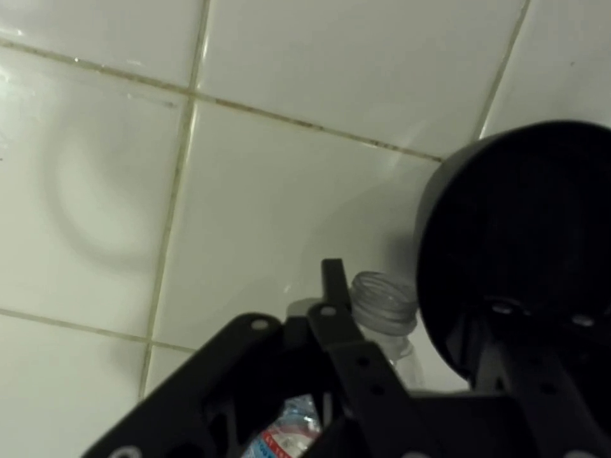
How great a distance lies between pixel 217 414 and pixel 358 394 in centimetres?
3.0

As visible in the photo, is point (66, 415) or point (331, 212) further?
point (66, 415)

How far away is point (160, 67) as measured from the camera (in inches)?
6.99

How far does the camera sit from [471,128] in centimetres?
18.5

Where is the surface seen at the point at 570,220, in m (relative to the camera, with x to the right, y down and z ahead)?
(0.104, -0.003, 0.183)

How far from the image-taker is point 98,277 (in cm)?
20.4

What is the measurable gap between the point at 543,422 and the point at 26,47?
7.91 inches

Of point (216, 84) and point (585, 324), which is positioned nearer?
point (585, 324)

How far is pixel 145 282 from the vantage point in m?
0.205

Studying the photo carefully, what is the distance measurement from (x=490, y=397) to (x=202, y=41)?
0.152 metres

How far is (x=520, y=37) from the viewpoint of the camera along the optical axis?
0.571 feet

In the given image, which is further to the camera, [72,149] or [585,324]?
[72,149]

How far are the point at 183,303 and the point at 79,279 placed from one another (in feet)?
0.151

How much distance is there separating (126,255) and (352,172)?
0.103m

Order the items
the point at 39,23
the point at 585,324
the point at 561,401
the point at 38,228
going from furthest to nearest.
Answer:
the point at 38,228, the point at 39,23, the point at 585,324, the point at 561,401

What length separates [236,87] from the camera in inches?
7.07

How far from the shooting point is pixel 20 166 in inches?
7.45

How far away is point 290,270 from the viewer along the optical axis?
8.02 inches

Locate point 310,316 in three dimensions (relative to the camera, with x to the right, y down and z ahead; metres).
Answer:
(0.001, 0.024, 0.125)

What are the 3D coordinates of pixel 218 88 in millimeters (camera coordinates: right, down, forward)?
(-33, -54, 180)

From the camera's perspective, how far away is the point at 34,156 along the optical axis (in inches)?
7.40

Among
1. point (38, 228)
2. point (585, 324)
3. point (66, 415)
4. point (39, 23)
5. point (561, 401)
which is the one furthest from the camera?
point (66, 415)

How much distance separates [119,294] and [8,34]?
0.110m
